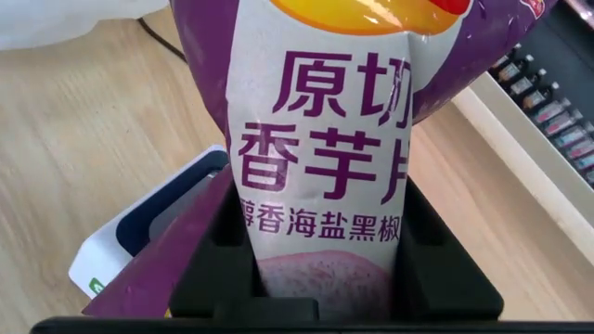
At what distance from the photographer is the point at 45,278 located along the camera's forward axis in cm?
15.9

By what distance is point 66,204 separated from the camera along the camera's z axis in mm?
180

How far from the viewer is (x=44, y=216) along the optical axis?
17.1 cm

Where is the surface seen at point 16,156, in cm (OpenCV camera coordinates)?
(-16.7, -0.6, 17.9)

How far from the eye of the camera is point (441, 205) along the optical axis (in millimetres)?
396

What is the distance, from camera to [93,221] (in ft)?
0.603

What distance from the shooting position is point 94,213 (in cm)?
18.6

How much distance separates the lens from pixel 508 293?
1.224 ft

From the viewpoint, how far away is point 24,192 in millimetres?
172

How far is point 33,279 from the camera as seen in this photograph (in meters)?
0.156
